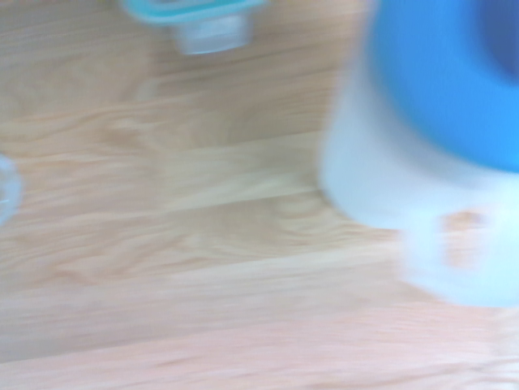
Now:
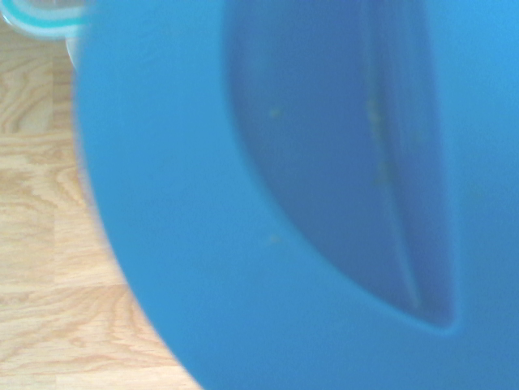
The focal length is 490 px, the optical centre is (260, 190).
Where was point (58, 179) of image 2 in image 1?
[161, 133]
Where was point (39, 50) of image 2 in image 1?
[138, 39]
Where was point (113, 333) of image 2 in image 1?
[210, 243]
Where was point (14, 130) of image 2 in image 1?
[122, 99]
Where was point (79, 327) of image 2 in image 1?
[184, 239]
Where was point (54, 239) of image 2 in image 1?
[161, 177]
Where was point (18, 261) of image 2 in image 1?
[136, 194]
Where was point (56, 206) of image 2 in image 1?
[161, 153]
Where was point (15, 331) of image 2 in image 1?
[138, 245]
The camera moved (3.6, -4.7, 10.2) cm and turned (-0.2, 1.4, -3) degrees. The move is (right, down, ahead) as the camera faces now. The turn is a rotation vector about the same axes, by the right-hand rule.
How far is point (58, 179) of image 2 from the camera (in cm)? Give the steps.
Match in image 1: (161, 133)
Lens distortion: small
Without the rotation = (161, 133) rotated by (0.2, -1.4, 3) degrees = (152, 126)
Parallax in x = 152 - 58 = 94 px
Pixels from centre = 152 - 260 = -108 px
Depth = (focal length × move right - pixels from centre × move ahead) / parallax = (490 × 3.6 - (-108) × 10.2) / 94 = (1764 - (-1101.6)) / 94 = 2865.6 / 94 = 30.5 cm
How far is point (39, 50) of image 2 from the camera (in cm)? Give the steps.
Match in image 1: (138, 39)
Lens distortion: small
Without the rotation = (138, 39) rotated by (0.2, -1.4, 3) degrees = (133, 30)
Parallax in x = 133 - 39 = 94 px
Pixels from centre = 133 - 260 = -127 px
Depth = (focal length × move right - pixels from centre × move ahead) / parallax = (490 × 3.6 - (-127) × 10.2) / 94 = (1764 - (-1295.4)) / 94 = 3059.4 / 94 = 32.5 cm
